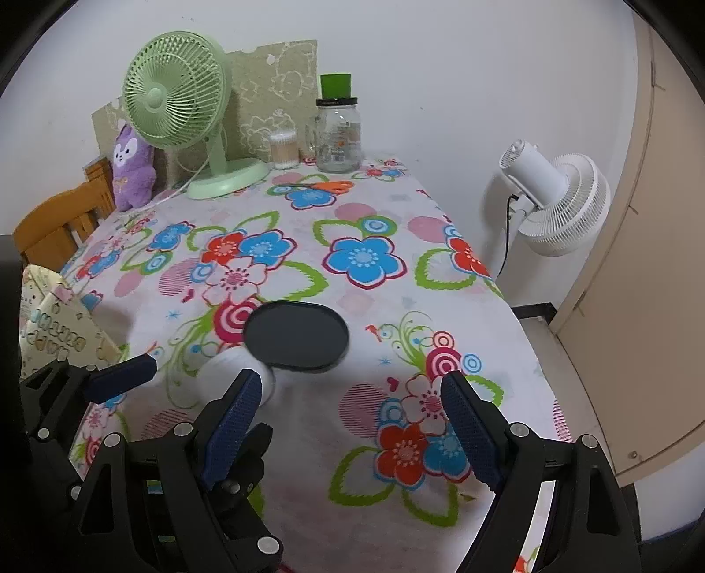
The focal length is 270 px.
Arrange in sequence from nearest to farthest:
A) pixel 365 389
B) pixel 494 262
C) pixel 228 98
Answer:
pixel 365 389 → pixel 228 98 → pixel 494 262

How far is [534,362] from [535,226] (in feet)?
1.600

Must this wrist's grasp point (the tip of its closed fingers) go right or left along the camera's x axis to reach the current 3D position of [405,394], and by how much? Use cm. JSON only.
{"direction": "right", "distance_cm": 3.5}

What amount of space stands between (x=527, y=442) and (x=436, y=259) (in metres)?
0.230

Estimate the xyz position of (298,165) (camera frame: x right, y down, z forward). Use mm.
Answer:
(-109, -286, 509)

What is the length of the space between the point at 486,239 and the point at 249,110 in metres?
0.760

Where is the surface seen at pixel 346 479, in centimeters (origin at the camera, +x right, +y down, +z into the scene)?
(-0.2, 10.2, 13.2)

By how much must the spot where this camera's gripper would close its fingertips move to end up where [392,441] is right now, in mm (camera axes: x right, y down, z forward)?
(24, 49, 19)

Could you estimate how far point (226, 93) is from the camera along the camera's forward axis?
28.4 centimetres

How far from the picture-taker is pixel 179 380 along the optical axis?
0.175 m

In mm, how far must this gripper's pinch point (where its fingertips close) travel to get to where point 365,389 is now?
51

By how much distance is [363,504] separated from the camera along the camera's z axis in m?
0.121

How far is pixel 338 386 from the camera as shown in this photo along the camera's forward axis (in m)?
0.176

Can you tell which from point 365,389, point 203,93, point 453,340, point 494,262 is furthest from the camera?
point 494,262

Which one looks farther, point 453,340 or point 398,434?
point 453,340

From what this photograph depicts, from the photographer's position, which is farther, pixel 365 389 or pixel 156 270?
pixel 156 270

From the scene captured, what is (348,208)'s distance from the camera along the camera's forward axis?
1.156 feet

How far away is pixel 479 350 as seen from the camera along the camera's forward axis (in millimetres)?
191

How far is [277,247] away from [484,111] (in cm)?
61.3

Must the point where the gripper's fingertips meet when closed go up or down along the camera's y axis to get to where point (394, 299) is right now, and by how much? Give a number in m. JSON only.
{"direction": "up", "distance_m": 0.039}

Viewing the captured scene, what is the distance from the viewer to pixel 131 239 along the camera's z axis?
1.132 feet

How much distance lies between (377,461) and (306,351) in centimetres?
8.5

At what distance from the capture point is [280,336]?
7.30 inches

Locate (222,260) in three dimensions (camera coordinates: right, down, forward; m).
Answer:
(-0.144, -0.046, 0.280)

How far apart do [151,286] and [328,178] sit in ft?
1.097

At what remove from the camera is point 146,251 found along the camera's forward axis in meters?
0.311

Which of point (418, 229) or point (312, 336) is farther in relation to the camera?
point (418, 229)
